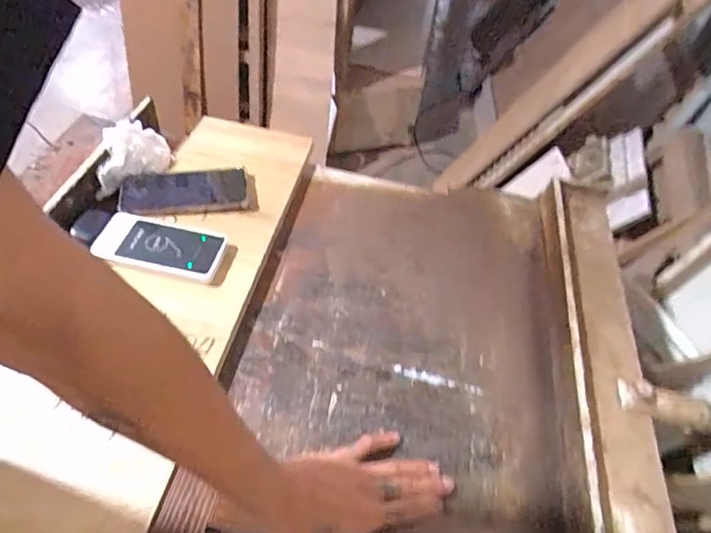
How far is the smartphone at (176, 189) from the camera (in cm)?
68.0
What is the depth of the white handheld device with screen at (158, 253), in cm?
60.6
